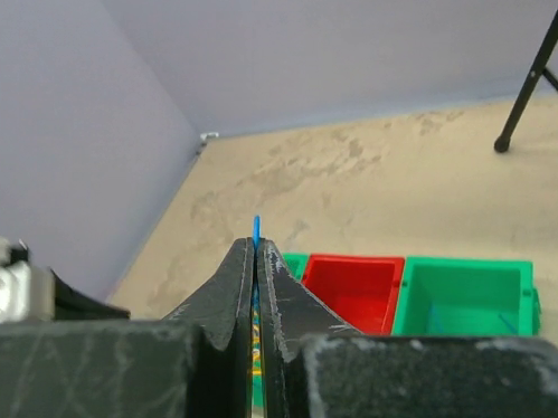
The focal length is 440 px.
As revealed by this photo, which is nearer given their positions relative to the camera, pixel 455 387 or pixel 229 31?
pixel 455 387

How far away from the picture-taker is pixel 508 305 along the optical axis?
465mm

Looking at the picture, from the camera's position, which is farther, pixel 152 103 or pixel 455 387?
pixel 152 103

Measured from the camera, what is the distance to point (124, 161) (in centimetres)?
92.0

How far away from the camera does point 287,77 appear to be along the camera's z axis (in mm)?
853

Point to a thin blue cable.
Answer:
(257,227)

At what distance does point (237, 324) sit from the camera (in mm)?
78

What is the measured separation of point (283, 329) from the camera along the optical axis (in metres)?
0.075

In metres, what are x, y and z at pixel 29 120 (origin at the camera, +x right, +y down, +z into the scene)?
(-0.445, -0.159, 0.757)

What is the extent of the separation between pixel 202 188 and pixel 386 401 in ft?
2.963

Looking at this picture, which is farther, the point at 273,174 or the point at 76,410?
the point at 273,174

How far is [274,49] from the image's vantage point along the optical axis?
81.2cm

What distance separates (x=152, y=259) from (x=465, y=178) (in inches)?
22.21

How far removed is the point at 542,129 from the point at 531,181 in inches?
3.79

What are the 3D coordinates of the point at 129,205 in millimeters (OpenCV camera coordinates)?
(-321, -9, 928)

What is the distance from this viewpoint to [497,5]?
0.618 m

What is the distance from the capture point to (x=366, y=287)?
0.548 m

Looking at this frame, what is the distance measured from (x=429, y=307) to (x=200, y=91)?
690mm
